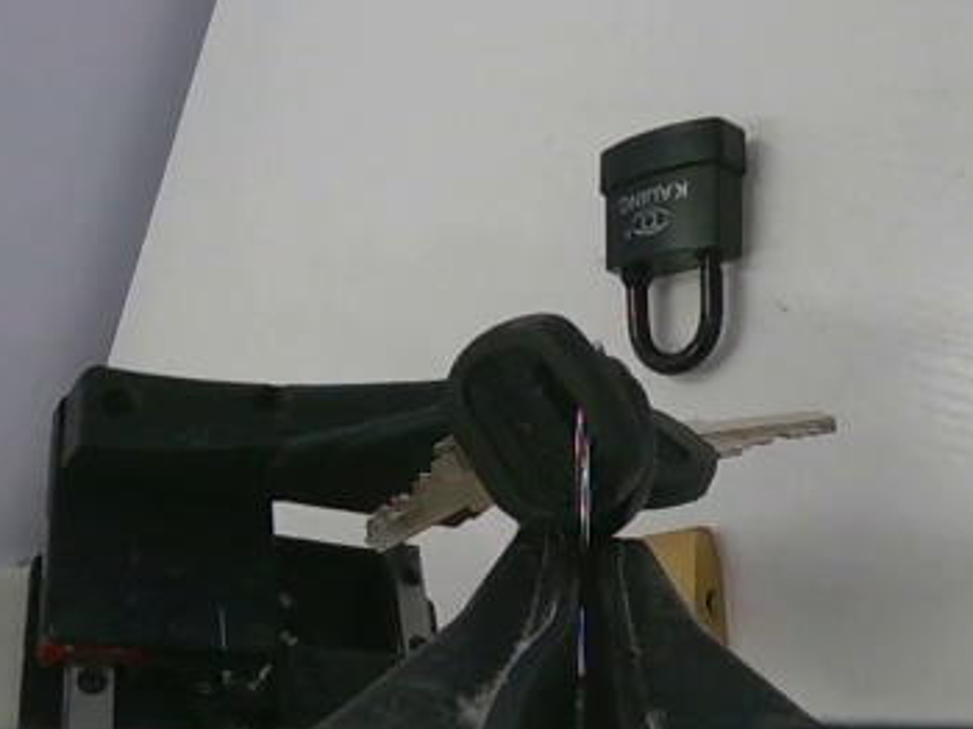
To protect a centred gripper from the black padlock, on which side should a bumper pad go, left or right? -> right
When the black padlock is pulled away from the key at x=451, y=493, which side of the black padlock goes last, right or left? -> left
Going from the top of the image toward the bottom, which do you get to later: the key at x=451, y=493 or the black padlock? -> the key
